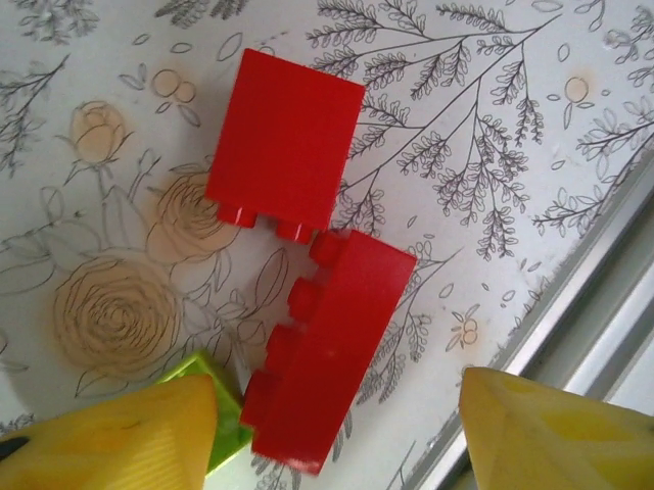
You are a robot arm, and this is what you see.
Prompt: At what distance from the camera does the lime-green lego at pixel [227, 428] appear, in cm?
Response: 11.7 centimetres

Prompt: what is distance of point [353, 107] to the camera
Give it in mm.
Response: 100 millimetres

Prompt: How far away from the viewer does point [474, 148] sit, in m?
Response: 0.137 metres

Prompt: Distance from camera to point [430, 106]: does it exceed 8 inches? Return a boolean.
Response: False

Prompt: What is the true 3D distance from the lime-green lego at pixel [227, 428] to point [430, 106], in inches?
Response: 4.8 inches

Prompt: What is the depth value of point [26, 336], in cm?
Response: 12.1 centimetres

